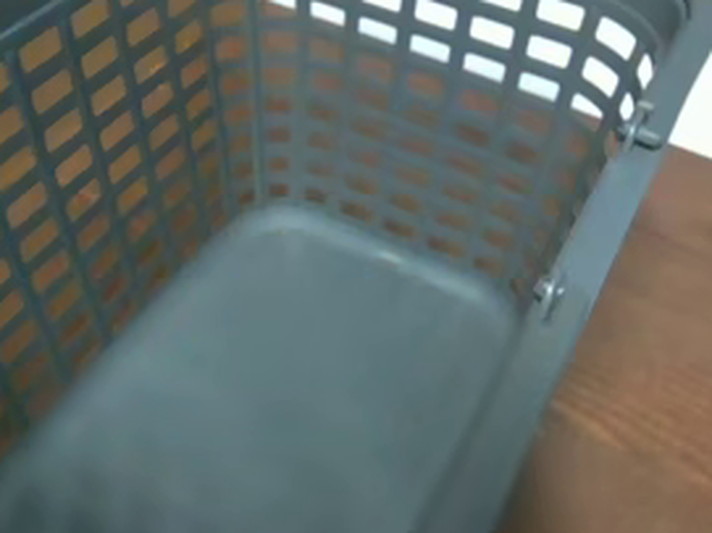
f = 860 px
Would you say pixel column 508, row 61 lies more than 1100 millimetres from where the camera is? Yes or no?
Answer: No.
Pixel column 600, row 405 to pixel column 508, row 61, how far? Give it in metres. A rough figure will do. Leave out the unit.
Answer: 0.23
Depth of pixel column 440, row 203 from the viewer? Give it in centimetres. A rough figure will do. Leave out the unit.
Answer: 59
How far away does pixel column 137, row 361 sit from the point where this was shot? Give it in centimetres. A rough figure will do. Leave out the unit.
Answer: 55
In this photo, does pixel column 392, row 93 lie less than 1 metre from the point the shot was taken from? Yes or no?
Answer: Yes.
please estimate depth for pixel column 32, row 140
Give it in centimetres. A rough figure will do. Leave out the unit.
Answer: 43
